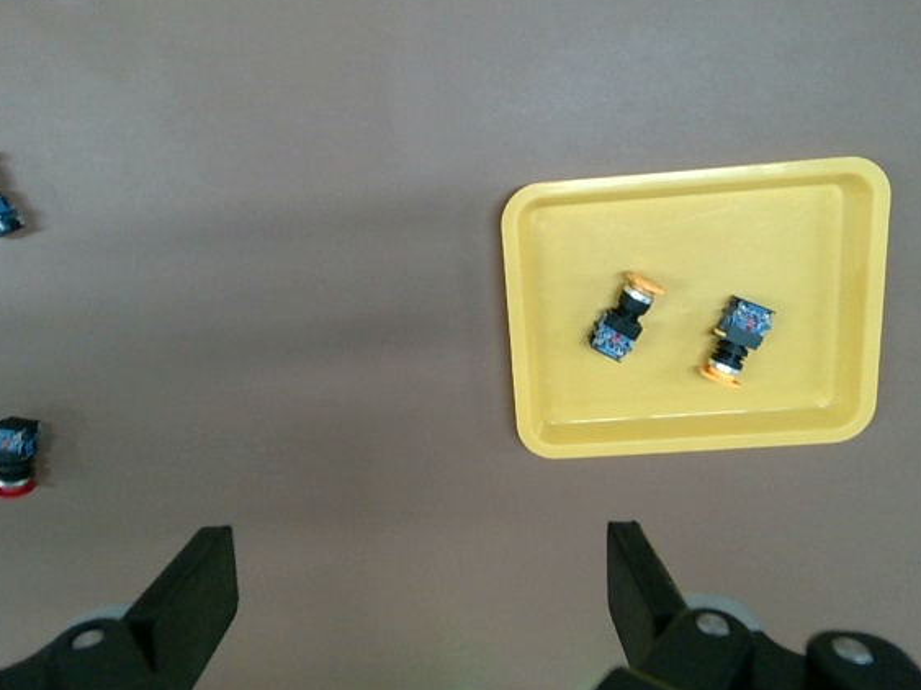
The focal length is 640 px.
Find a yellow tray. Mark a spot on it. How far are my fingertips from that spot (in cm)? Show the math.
Where the fingertips would meet: at (421, 535), depth ≈ 16.4 cm
Yellow tray: at (789, 237), depth ≈ 57.8 cm
Ahead = object depth − fingertip depth = 57.8 − 16.4 = 41.4 cm
Right of the fingertips ≈ 31.0 cm
Down from the fingertips ≈ -12.2 cm
Total distance = √(ahead² + right² + down²) = √(41.4² + 31.0² + (-12.2)²) = 53.1 cm
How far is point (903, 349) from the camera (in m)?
0.594
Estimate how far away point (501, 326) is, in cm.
61.4
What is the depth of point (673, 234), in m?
0.584
